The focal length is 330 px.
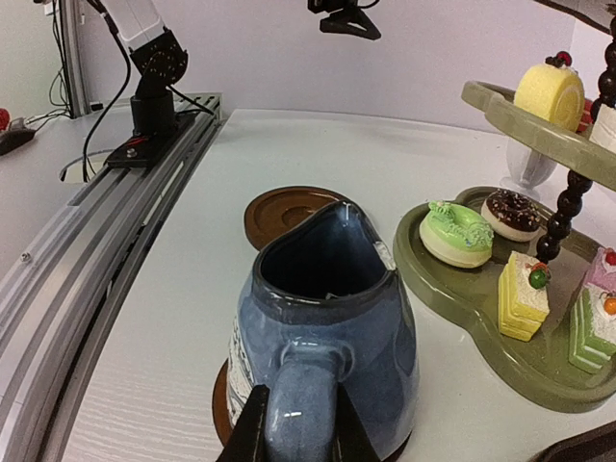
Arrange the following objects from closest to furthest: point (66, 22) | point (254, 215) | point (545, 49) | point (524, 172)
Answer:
point (254, 215) → point (524, 172) → point (66, 22) → point (545, 49)

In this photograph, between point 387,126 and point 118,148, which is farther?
point 387,126

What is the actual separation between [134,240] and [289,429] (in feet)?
0.88

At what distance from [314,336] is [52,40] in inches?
34.42

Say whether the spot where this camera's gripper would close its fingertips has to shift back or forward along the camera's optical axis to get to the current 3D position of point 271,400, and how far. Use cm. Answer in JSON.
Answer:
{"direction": "back", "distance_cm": 1.7}

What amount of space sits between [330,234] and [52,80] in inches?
33.05

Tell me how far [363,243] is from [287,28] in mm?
533

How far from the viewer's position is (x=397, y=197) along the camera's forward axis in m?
0.36

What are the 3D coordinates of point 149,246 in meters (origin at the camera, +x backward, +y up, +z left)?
(-0.273, -0.013, 0.135)

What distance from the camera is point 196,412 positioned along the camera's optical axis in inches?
6.23

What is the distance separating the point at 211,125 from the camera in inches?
20.67

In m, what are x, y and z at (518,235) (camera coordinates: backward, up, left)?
(-0.280, -0.003, -0.215)

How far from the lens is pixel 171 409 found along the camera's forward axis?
6.20 inches

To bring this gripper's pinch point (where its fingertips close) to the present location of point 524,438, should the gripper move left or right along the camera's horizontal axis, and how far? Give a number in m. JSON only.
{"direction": "right", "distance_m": 0.135}

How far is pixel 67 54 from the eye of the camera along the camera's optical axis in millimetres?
486

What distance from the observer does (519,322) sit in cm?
18.9

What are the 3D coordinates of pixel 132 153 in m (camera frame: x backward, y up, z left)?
(-0.368, 0.098, 0.211)

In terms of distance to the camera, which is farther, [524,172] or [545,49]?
[545,49]

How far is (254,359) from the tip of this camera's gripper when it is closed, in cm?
2.0

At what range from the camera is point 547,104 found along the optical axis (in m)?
0.17

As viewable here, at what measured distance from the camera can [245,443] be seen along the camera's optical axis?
0.211ft

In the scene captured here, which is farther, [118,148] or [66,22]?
[66,22]

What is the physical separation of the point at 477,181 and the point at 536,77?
0.25 metres

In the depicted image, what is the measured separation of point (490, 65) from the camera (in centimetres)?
53.9

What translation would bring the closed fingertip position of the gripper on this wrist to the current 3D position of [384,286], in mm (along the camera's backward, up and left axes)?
(-9, 35, -27)

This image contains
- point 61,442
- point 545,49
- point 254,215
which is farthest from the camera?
point 545,49

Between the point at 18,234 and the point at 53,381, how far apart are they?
0.620 feet
